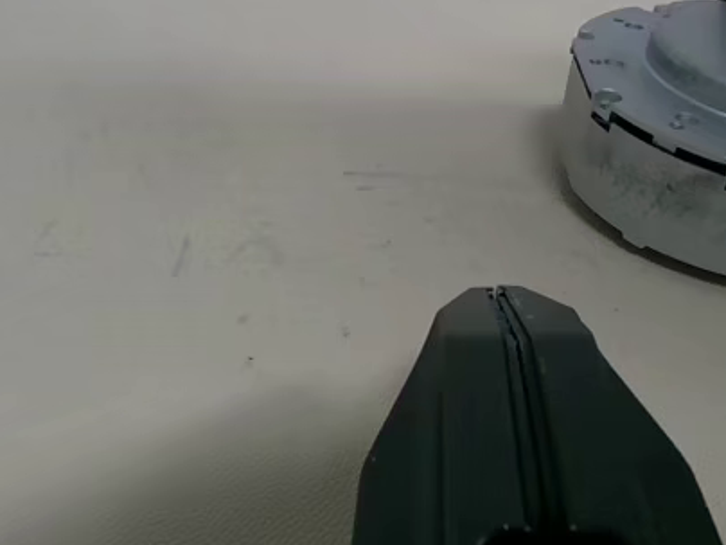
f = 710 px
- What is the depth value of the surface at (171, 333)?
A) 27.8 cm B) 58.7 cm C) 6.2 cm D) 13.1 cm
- D)
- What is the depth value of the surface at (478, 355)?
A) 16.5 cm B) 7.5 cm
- B)
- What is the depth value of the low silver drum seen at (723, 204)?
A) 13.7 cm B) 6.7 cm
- A)
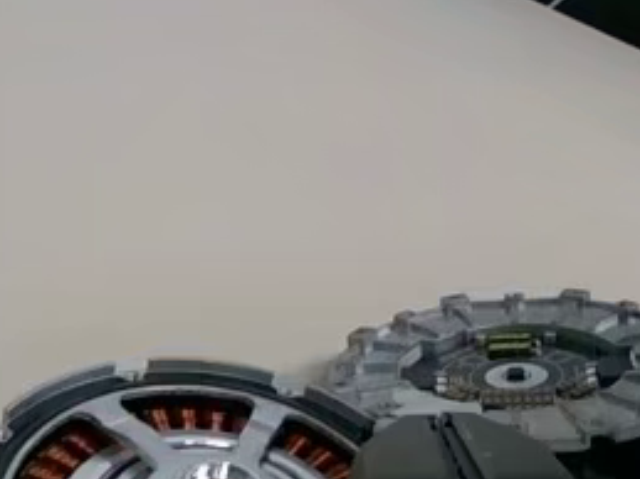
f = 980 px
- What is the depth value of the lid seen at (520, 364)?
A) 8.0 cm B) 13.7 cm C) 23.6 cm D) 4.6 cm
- C)
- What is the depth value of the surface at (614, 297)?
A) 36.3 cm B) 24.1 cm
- A)
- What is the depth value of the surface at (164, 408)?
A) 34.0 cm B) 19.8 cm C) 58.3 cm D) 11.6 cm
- B)
